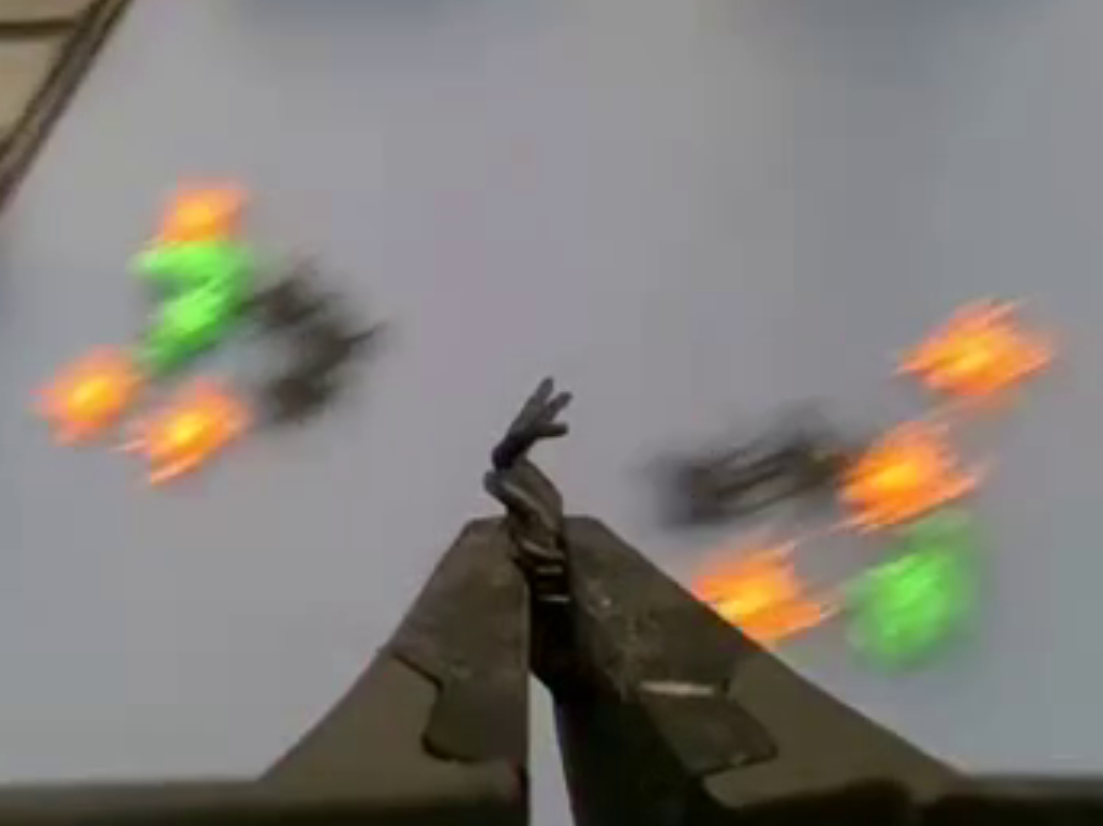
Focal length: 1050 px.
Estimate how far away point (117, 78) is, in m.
0.433
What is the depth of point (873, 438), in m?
0.270
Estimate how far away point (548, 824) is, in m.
0.229
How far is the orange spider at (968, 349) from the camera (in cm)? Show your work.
Real size ≈ 2.3 cm
Edges: (945, 322), (1001, 388)
Apparent size = √((1001 − 945)² + (388 − 322)²) = 87 px
Depth = focal length × real size / apparent size = 1050 × 2.3 / 87 = 27.8 cm
